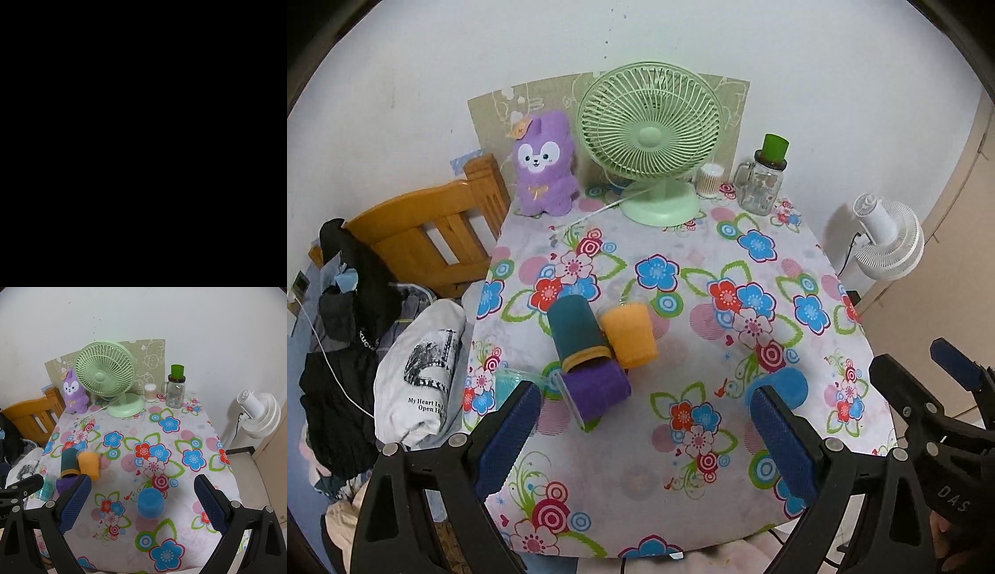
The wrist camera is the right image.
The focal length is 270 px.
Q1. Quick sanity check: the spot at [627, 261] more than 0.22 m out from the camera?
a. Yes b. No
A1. a

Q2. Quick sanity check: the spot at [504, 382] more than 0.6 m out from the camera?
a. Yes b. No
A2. b

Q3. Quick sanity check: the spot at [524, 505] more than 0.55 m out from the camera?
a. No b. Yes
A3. a

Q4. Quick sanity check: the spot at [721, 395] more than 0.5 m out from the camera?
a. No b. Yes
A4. a

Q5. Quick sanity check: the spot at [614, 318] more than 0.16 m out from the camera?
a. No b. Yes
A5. b

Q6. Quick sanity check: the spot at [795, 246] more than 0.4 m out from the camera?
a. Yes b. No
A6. a

